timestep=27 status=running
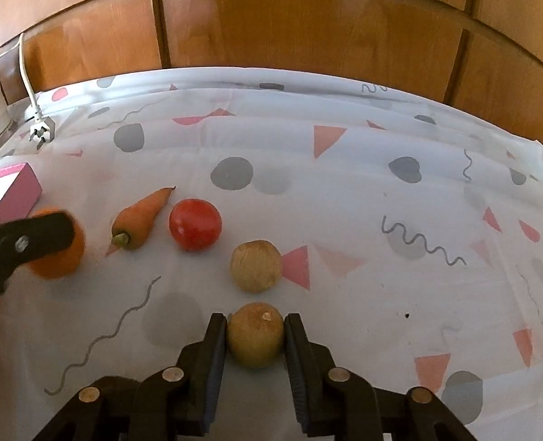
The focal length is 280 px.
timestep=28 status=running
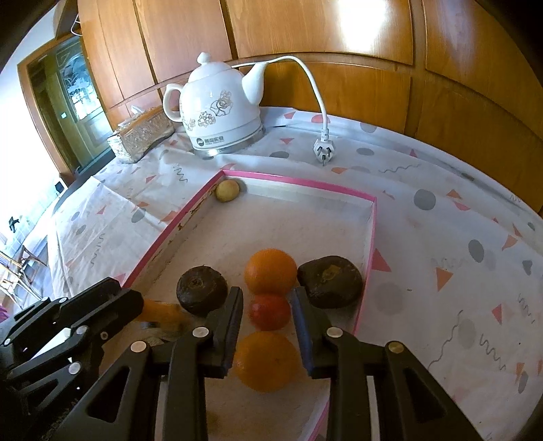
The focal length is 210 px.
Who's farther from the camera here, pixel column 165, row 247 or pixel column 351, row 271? Pixel column 165, row 247
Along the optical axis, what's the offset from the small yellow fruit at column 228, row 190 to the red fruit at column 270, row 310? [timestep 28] Approximately -106 mm
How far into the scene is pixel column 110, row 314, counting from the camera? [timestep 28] Approximately 85 mm
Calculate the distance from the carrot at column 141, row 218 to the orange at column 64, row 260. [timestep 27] Approximately 51 mm
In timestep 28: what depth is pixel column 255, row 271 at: Approximately 148 mm
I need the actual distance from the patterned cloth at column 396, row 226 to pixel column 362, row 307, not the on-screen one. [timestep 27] Approximately 68 mm
